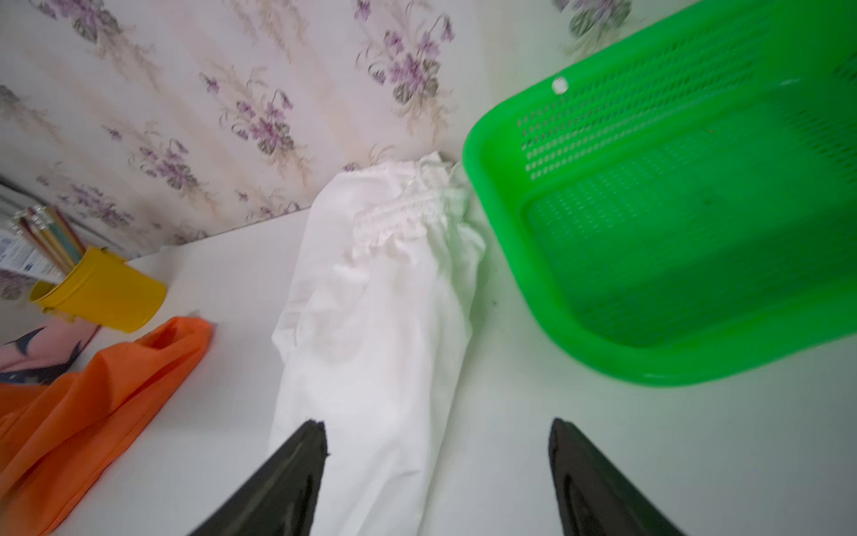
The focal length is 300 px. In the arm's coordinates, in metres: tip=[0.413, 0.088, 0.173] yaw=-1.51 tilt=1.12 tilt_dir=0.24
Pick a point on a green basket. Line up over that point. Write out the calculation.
Green basket: pixel (665, 185)
Going straight down, the gripper lands at: (508, 474)
Error right in the image: about 0.189 m
Error up in the image: about 0.229 m
Image right, in the arm's axes = (cos(yaw), sin(yaw)) = (cos(-1.51), sin(-1.51)) = (0.061, -0.998)
Image up, in the arm's axes = (-sin(yaw), cos(yaw)) = (0.998, 0.061)
Move = error right * image right + error up * image up = 0.189 * (0.061, -0.998) + 0.229 * (0.998, 0.061) = (0.240, -0.175) m
Goal = tip + move = (0.413, 0.088) + (0.240, -0.175) = (0.653, -0.087) m
Distance to move = sqrt(0.240^2 + (-0.175)^2) = 0.297 m
Already lined up (within 0.02 m)? 0.297 >= 0.02, so no
